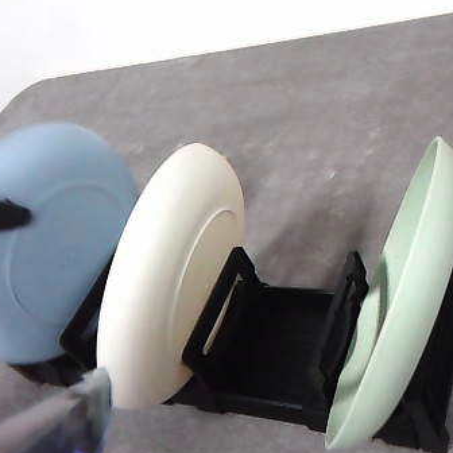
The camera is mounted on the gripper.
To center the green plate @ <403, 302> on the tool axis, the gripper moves 41mm right and 38mm down.
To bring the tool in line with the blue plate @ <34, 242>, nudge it left.
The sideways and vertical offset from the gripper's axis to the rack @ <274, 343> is 31mm left and 163mm down.
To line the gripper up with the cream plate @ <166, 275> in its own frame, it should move 84mm left and 56mm down.
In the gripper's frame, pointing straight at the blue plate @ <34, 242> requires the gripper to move down.
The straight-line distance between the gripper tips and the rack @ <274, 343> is 370mm.
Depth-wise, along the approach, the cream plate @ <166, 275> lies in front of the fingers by 212mm.
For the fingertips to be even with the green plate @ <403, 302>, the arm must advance 132mm.
